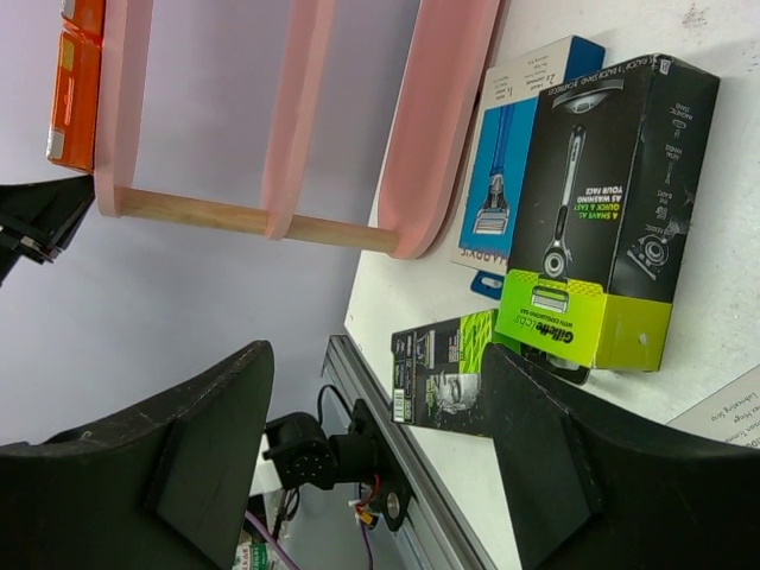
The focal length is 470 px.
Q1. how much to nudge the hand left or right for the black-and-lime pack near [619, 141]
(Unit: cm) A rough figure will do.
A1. Right 14 centimetres

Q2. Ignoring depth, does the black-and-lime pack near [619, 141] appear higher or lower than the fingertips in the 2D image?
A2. Higher

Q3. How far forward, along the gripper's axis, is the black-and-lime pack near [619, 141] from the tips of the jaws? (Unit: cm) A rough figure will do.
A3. 16 centimetres

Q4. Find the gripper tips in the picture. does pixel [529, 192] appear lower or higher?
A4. Higher

